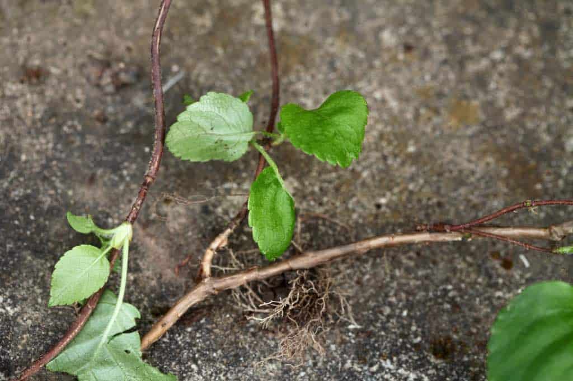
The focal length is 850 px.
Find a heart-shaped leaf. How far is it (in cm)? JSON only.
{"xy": [271, 214], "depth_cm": 34.9}
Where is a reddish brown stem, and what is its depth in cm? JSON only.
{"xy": [506, 239], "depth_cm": 36.5}
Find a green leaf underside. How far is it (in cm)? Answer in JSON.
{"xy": [111, 353], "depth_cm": 35.0}
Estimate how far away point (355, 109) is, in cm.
34.3
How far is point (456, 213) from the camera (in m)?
0.40
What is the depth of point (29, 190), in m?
0.38
